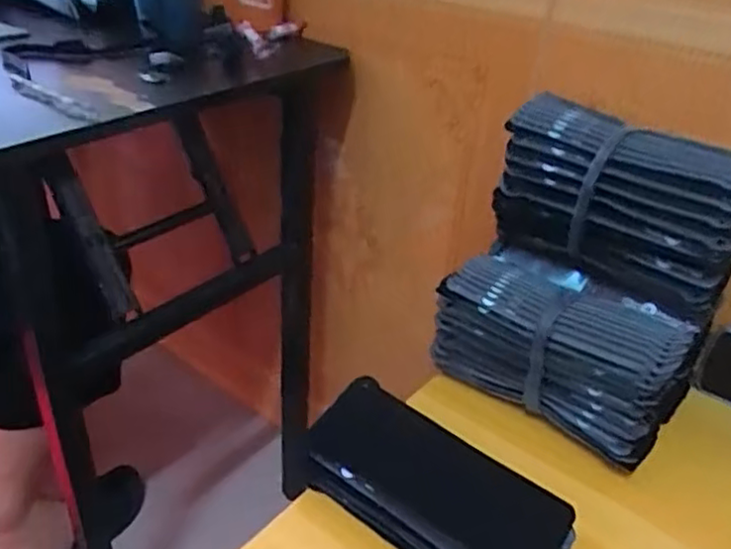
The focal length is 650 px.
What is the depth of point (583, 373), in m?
0.550
